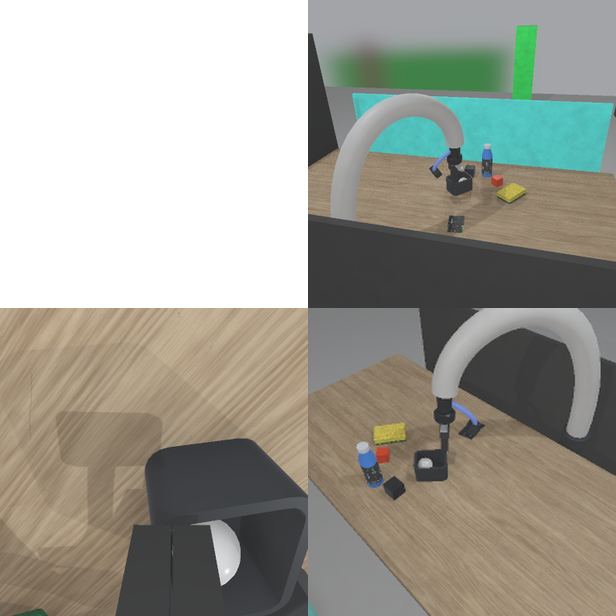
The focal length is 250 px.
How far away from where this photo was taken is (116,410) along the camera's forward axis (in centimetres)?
12.7

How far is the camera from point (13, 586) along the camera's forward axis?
0.19 metres

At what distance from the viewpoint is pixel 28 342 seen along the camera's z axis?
0.11 metres

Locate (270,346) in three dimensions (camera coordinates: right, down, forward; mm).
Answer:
(58, -57, 117)

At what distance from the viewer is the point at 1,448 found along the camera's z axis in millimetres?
133

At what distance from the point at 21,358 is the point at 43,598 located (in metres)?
0.18

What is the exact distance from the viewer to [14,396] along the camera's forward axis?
0.393 ft

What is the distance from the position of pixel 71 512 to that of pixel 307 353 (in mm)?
161

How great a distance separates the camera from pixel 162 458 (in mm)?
132

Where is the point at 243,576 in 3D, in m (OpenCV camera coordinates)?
(0.060, 0.076, 0.160)

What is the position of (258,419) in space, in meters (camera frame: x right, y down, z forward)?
(0.060, -0.025, 0.137)

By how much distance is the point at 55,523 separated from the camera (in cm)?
16.2

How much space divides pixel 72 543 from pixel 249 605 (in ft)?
0.40

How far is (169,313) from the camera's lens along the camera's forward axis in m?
0.11

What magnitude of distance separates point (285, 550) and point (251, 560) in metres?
0.05

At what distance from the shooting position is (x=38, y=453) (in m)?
0.14

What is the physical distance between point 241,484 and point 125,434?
0.07 metres
